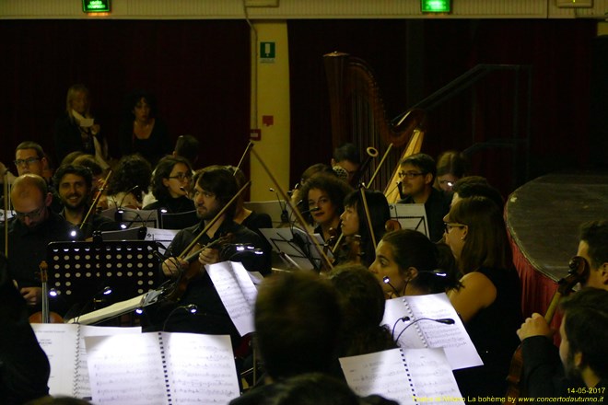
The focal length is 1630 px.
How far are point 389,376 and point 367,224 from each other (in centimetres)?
396

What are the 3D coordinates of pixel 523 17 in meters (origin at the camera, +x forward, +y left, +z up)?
(17.33, -2.34, 1.97)

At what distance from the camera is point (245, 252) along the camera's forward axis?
28.2ft

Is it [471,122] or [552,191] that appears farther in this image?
[471,122]

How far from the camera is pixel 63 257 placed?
25.1ft

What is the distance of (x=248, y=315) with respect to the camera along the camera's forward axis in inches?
267

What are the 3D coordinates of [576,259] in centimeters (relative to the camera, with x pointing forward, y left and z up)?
(592, -99, -21)

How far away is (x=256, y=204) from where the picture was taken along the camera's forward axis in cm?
1154

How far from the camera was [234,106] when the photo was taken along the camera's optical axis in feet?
59.6

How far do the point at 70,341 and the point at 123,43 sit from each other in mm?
13086

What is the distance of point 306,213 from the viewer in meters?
9.81

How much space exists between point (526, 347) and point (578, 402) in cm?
67

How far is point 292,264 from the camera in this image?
25.5 feet

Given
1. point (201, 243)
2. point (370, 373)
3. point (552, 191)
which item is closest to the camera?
point (370, 373)

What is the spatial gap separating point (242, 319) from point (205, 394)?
2000mm

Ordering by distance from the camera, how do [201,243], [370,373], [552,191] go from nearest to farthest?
[370,373] → [201,243] → [552,191]

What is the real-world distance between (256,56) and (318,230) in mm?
8570

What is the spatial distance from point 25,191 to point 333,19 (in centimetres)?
941

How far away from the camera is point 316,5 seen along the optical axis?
56.9ft

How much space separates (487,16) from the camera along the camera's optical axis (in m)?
17.2

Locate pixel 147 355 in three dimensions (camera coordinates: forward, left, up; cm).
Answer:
(479, 46, -45)

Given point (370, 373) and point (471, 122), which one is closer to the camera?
point (370, 373)
